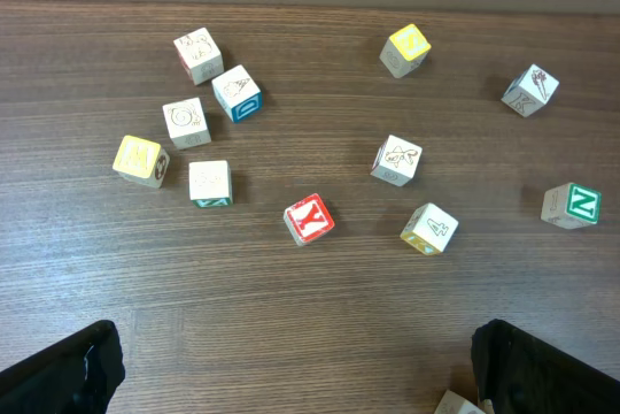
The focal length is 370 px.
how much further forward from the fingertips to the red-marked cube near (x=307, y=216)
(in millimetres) 188 mm
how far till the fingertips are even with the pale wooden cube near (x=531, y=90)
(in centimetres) 28 cm
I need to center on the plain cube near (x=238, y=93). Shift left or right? Left
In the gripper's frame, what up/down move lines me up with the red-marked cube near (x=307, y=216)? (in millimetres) Down 62 mm
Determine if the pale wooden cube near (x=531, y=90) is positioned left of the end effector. No
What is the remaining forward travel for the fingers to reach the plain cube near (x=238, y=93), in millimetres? 248 mm
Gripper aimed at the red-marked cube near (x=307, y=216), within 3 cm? No
